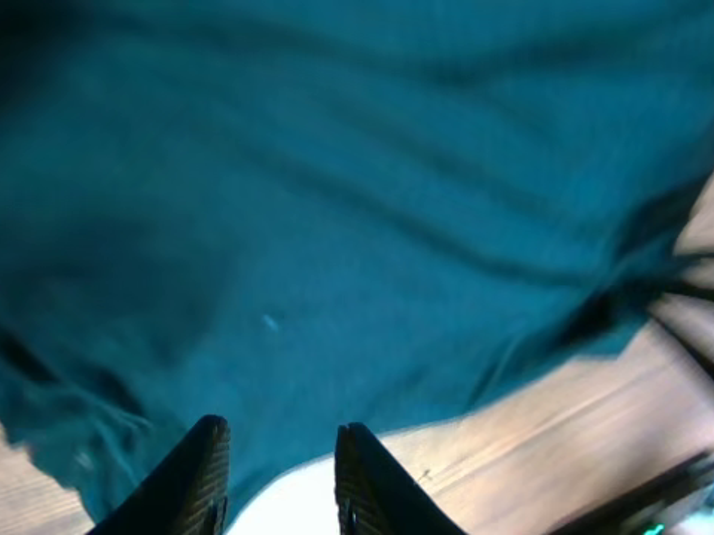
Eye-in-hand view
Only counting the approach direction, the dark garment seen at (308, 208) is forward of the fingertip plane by 10.0 centimeters.
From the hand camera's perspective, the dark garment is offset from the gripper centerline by 1.3 centimeters up.
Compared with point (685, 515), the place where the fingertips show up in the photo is higher.
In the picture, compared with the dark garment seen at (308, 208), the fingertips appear lower.
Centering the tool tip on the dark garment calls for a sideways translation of 0.9 centimeters to the right.
